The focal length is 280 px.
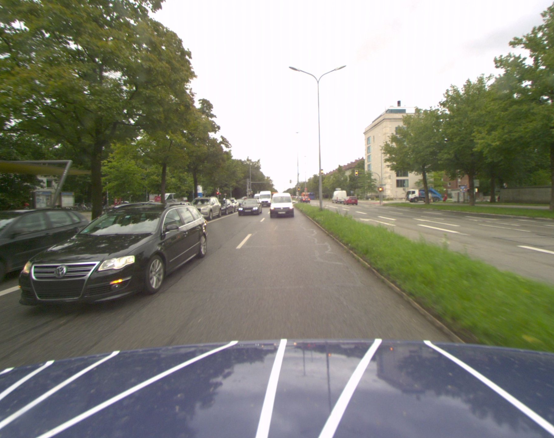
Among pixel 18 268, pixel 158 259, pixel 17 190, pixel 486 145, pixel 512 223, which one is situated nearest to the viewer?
pixel 158 259

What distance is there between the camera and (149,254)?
5288 millimetres

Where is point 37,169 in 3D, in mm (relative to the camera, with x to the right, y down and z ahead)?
(-15948, -3333, 18948)

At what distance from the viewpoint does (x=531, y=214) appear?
702 inches

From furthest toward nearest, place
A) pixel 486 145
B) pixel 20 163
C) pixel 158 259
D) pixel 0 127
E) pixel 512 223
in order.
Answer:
pixel 20 163
pixel 486 145
pixel 512 223
pixel 0 127
pixel 158 259

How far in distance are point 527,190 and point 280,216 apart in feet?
107

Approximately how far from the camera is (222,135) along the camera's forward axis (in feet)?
87.0

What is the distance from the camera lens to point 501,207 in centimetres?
2660

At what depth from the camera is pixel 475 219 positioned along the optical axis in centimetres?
1720

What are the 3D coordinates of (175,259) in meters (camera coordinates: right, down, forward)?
(-1.96, 0.78, 5.57)

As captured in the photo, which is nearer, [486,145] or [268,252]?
[268,252]

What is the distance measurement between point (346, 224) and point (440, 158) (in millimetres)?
19831

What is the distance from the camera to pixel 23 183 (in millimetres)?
24714

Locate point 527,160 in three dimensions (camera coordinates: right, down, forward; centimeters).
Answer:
(2884, -678, 3098)

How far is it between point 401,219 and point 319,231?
25.5ft

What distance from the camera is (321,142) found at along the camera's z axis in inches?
752

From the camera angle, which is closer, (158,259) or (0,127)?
(158,259)

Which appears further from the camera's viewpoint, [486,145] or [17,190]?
[17,190]

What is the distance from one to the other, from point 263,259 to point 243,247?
201 cm

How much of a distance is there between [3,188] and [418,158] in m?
38.6

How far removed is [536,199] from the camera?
31485 mm

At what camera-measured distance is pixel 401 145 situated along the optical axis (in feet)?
108

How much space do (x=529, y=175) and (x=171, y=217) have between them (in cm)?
5335
